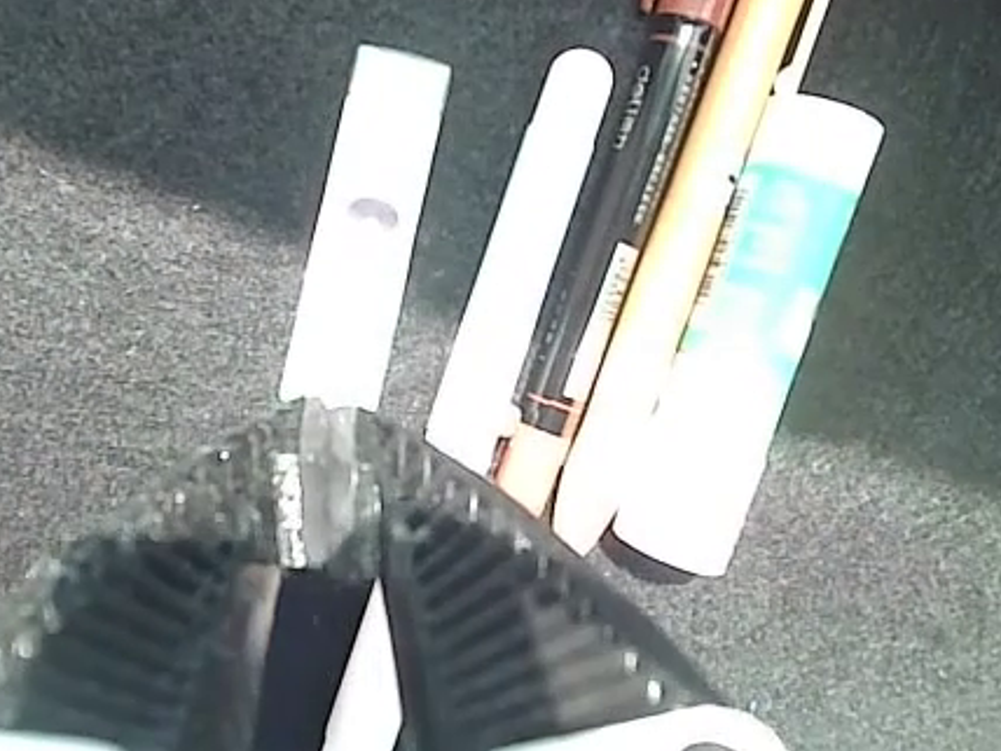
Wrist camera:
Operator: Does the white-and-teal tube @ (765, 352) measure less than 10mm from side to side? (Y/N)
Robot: N.
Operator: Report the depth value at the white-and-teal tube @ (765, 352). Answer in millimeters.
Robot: 185mm.
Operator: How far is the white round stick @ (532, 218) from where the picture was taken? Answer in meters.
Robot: 0.191m.
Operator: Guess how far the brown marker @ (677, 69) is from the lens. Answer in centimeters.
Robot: 18.8cm.
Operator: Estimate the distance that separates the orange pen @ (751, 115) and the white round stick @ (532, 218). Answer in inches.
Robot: 1.7in.
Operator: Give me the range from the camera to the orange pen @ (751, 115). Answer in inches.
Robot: 7.4in.
